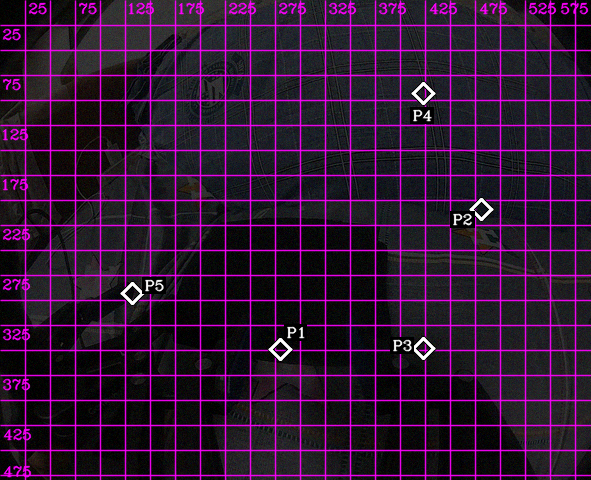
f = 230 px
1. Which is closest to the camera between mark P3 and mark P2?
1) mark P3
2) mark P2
1
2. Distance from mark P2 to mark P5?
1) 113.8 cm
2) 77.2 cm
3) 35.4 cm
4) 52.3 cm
4
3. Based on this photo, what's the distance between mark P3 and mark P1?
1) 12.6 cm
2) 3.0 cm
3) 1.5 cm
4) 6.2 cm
1
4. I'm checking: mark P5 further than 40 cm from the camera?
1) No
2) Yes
1
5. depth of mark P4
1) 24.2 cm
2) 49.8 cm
1
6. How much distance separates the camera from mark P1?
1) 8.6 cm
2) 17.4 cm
2
